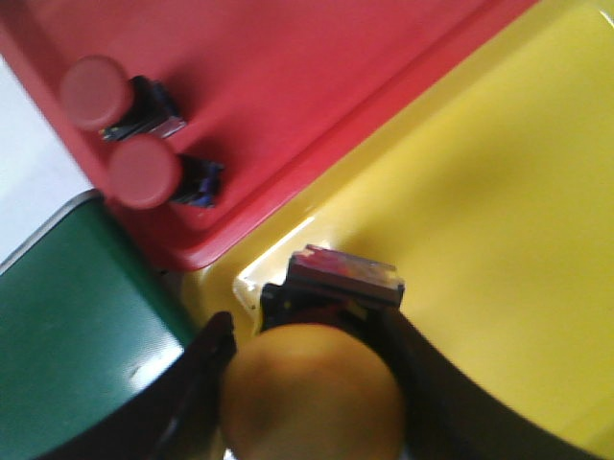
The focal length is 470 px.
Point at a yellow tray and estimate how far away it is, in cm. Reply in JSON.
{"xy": [481, 192], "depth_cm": 29.5}
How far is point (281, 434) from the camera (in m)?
0.09
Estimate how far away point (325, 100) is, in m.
0.30
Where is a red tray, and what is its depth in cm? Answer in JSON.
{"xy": [280, 85], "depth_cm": 30.8}
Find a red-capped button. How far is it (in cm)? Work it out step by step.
Pixel: (146, 172)
Endpoints: (115, 195), (172, 150)
Size in the image = sqrt((172 - 115)^2 + (195 - 150)^2) = 73 px
Real size ≈ 3.8 cm
Distance = focal length * real size / size in the image = 470 * 3.8 / 73 = 24.5 cm
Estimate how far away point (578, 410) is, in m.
0.29
